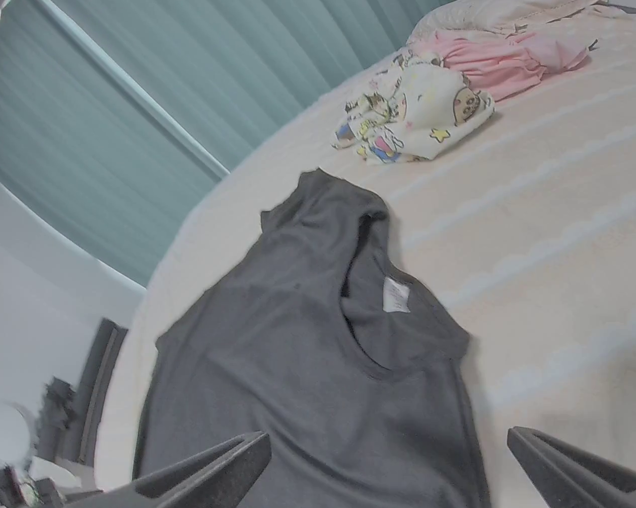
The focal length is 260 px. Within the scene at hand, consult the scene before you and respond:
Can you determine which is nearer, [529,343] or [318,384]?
[529,343]

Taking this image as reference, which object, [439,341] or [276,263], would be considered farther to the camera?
[276,263]

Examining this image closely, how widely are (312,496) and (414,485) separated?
8.0cm

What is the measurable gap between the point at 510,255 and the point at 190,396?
1.401ft

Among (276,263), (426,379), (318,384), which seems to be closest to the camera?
(426,379)

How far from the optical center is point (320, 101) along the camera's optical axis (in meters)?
1.119

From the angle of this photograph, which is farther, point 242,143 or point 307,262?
point 242,143

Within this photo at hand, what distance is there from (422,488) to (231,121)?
185.2 cm

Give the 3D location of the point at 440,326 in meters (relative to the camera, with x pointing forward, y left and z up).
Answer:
(0.157, -0.081, -0.048)

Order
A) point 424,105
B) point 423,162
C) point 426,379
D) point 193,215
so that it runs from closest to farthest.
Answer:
point 426,379, point 424,105, point 423,162, point 193,215

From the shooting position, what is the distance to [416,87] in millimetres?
299

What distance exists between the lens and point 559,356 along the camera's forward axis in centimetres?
9.6

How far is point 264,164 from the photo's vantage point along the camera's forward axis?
916 mm

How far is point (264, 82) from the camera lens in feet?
4.688

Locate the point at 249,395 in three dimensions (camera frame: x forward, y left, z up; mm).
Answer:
(250, 78, -143)

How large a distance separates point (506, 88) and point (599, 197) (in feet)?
0.809

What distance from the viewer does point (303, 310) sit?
26.7cm

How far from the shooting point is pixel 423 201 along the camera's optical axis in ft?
0.833

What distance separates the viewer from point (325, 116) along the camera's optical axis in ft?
2.657

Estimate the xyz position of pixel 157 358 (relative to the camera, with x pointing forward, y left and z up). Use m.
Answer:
(0.524, 0.368, -0.211)

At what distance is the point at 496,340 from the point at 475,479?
8.4 cm

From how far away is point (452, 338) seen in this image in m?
0.146

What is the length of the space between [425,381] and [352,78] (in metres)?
1.263
